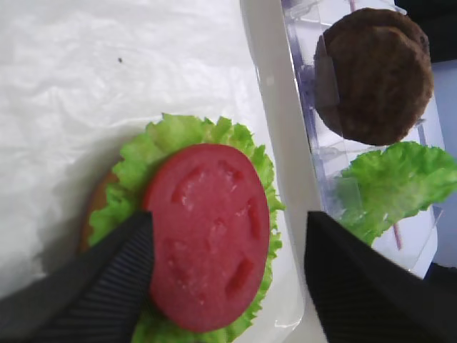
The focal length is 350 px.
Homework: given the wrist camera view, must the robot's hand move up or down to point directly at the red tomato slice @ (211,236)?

down

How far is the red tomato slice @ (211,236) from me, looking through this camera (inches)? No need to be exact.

6

